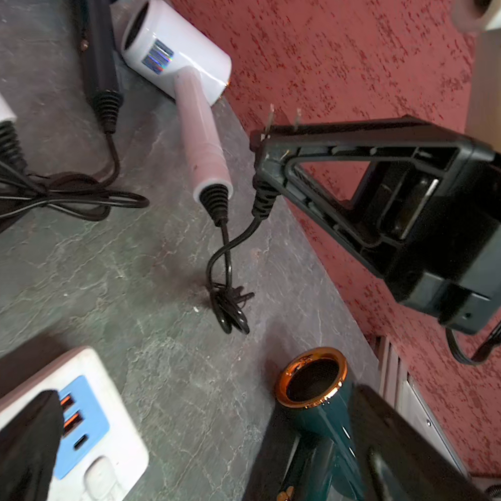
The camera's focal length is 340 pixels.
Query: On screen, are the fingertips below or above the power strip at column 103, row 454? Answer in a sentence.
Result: The fingertips appear above the power strip at column 103, row 454 in the photo.
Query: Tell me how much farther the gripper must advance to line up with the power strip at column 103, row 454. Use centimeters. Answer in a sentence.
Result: For the fingertips to be even with the power strip at column 103, row 454, the arm must advance 4.8 centimeters.
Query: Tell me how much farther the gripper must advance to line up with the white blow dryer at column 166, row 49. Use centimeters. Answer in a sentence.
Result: For the fingertips to be even with the white blow dryer at column 166, row 49, the arm must advance 31.5 centimeters.
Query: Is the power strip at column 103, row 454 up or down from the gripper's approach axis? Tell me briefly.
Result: Move down.
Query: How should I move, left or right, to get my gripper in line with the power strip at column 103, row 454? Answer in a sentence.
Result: The power strip at column 103, row 454 is positioned to the gripper's left.
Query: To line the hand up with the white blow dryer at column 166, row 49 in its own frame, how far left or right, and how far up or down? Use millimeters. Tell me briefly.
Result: Shift 39 millimeters left and 74 millimeters up.
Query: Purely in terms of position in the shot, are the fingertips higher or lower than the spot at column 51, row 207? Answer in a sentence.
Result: The fingertips are lower in the shot.
